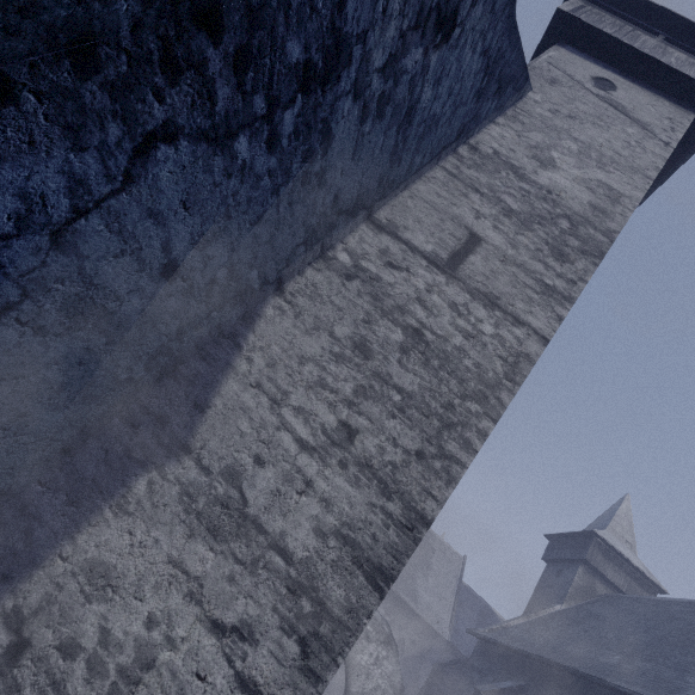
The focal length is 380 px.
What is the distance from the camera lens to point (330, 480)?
314cm

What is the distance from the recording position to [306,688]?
8.14 feet

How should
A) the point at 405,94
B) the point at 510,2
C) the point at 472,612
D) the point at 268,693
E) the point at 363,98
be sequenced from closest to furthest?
1. the point at 268,693
2. the point at 363,98
3. the point at 405,94
4. the point at 510,2
5. the point at 472,612

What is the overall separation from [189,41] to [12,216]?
111cm

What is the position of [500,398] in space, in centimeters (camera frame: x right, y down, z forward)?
(150, 50, 376)

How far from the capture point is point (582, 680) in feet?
41.2

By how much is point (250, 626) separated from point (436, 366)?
2.62m

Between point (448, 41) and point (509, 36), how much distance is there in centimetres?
167

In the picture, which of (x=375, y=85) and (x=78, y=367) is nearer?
(x=78, y=367)

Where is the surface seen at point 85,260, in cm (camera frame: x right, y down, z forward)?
(-141, -46, 203)

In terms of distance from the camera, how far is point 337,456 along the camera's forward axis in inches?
128

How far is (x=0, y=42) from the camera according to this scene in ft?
4.00

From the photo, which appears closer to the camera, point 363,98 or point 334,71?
point 334,71

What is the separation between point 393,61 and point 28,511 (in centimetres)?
440

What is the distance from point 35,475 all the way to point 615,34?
11.5 metres

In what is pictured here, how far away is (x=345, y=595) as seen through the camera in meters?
2.77

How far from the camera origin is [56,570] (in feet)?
8.45

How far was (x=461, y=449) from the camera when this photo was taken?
11.3 feet

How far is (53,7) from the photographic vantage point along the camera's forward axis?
47.6 inches

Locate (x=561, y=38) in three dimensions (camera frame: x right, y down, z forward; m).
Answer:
(4.50, -6.48, 8.12)

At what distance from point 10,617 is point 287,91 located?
3801 mm

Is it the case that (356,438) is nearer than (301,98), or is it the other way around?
(301,98)

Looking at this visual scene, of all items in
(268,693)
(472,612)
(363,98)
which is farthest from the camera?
(472,612)
